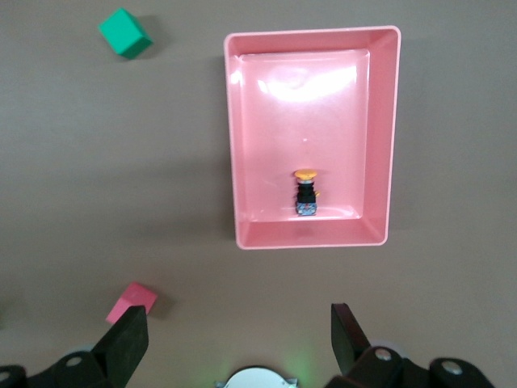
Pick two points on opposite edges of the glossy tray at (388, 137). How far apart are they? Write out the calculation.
Actual span ≈ 32.5 cm
Edges: (311, 30), (321, 247)
Span in pixels = sqrt((321 - 311)^2 + (247 - 30)^2) = 217 px
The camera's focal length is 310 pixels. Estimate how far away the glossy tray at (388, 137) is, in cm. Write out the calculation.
Distance = focal length * actual span / span in pixels = 310 * 32.5 / 217 = 46.4 cm
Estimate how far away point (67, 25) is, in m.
0.52
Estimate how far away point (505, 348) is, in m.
0.66
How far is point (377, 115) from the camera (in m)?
0.51
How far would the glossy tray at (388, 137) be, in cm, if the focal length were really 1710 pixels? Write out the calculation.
Distance = focal length * actual span / span in pixels = 1710 * 32.5 / 217 = 256.1 cm
